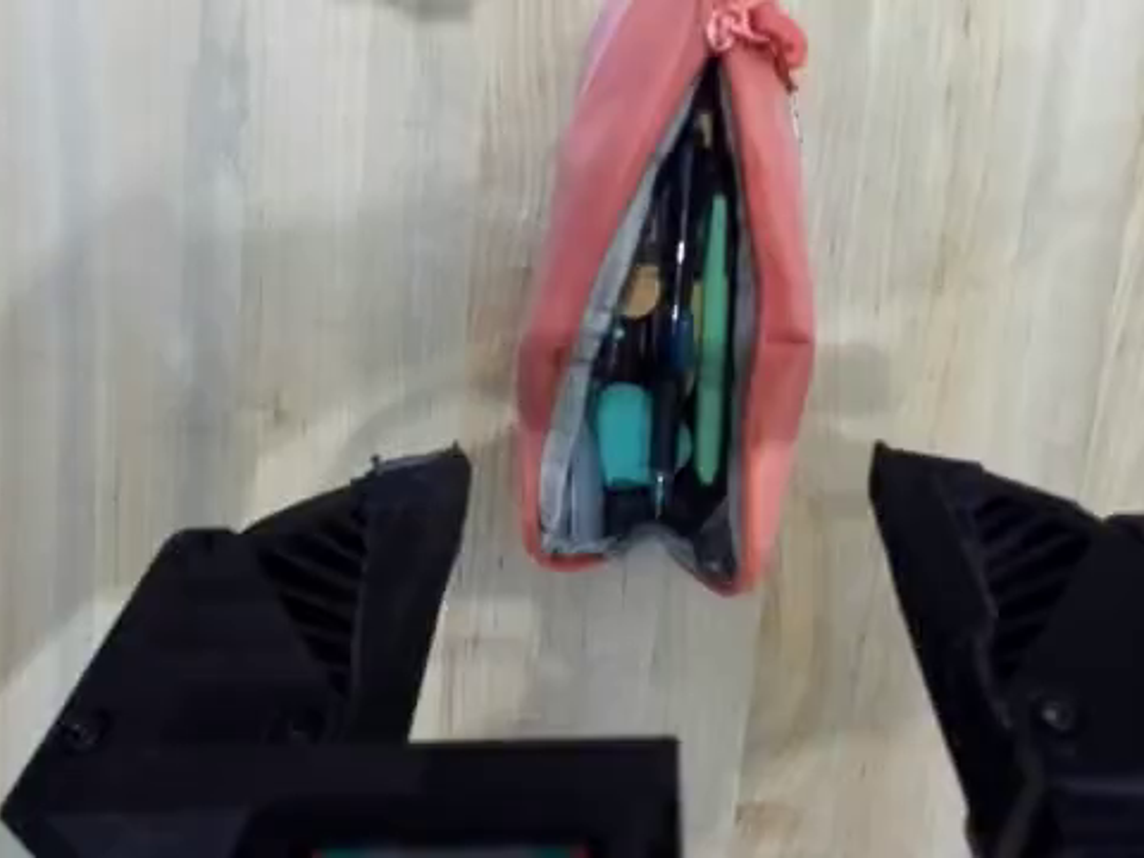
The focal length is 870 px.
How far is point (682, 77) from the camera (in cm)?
26.4
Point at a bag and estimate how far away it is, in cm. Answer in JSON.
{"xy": [668, 337], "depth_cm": 33.0}
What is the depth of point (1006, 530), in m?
0.152
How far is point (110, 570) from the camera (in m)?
0.364
